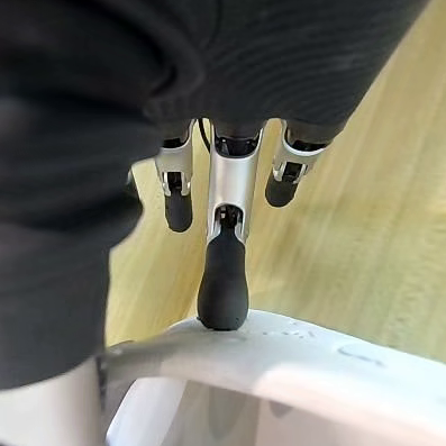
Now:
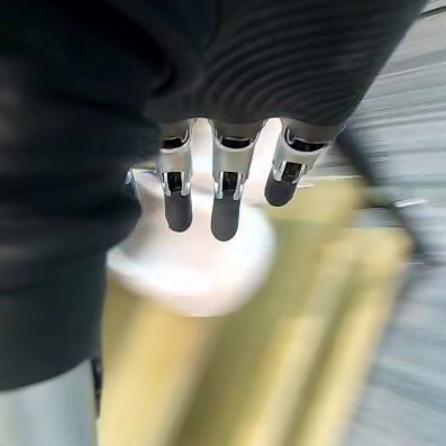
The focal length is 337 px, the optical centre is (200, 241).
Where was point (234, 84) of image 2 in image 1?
on the gripper
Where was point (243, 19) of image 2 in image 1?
on the gripper
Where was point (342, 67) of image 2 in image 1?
on the gripper
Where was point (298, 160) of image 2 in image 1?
on the gripper
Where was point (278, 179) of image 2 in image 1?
on the gripper
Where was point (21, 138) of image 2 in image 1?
on the gripper
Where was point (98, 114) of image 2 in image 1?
on the gripper
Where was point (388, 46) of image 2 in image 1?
on the gripper
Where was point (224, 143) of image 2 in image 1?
on the gripper
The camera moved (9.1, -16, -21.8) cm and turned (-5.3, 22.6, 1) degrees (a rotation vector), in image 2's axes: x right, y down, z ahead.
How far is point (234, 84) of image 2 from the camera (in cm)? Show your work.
Same point in image 1: it moves with the camera, so can't triangulate
Depth ≈ 6.6 cm
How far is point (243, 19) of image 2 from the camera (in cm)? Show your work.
Same point in image 1: it moves with the camera, so can't triangulate
Depth ≈ 5.0 cm
